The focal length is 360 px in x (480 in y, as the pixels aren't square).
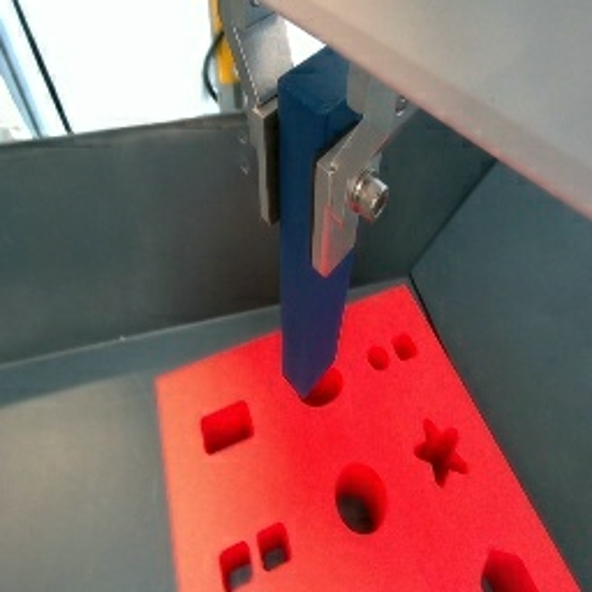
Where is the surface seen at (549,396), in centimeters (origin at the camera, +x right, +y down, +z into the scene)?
(20.6, 6.0, 28.4)

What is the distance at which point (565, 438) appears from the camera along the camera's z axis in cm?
27.0

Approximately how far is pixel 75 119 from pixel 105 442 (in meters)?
0.23

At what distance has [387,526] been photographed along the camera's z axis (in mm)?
233

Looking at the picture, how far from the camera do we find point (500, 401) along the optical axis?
1.011 feet

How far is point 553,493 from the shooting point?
26.7cm

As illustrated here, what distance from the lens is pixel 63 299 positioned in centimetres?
32.8

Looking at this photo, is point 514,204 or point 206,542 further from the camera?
point 514,204

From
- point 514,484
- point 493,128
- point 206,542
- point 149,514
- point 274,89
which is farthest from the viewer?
point 149,514

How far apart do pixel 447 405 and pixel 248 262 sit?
0.660ft

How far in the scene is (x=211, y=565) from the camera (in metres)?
0.22

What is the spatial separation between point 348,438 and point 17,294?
0.983 feet

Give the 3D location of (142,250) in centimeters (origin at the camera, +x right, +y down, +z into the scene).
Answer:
(-13.4, -3.1, 32.7)

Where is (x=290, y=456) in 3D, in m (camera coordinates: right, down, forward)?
(0.001, 0.085, 0.255)

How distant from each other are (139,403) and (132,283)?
0.08 meters

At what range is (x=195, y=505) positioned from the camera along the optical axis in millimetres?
237

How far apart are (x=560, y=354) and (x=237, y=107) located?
0.32 m

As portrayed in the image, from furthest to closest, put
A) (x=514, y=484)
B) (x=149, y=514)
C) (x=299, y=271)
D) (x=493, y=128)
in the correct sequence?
(x=149, y=514), (x=514, y=484), (x=299, y=271), (x=493, y=128)

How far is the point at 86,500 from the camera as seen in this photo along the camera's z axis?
284 mm

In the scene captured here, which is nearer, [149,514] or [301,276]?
[301,276]

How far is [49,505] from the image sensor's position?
0.28m

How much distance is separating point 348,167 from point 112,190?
24.8cm
